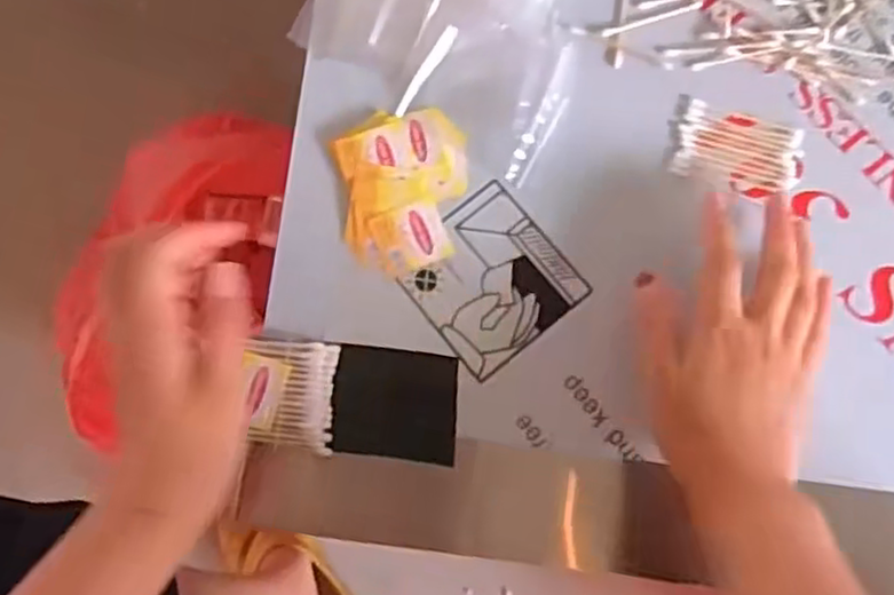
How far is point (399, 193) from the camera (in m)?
0.492
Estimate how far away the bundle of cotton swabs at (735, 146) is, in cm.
49.9
